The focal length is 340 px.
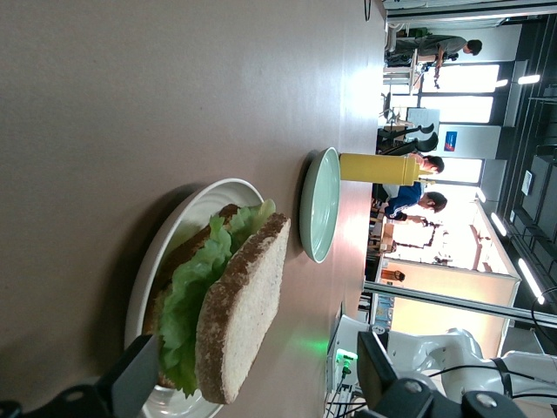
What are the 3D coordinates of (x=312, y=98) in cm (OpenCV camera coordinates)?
(5.0, -18.2, 53.7)

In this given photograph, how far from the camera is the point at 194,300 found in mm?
212

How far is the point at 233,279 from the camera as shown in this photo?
0.215 m

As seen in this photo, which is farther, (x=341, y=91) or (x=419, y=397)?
(x=341, y=91)

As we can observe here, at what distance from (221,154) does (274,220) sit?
0.249ft

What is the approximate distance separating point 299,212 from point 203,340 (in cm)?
33.7

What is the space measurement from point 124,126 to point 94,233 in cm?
6.4

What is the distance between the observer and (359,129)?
1003 mm

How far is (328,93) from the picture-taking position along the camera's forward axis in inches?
24.45

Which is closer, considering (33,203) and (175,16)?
(33,203)

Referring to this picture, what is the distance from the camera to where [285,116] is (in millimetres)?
435

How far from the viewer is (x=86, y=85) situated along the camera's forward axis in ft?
0.565

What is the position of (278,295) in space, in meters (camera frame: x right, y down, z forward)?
(-0.003, 0.075, 0.306)

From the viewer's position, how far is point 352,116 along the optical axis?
34.19 inches

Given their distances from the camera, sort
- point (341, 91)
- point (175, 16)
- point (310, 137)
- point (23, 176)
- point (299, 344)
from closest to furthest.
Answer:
1. point (23, 176)
2. point (175, 16)
3. point (310, 137)
4. point (299, 344)
5. point (341, 91)

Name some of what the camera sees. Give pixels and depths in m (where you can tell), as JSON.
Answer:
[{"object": "sandwich", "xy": [234, 304], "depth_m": 0.203}, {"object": "beige plate", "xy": [187, 219]}]

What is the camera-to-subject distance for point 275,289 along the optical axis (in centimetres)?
29.5

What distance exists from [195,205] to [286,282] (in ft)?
0.944
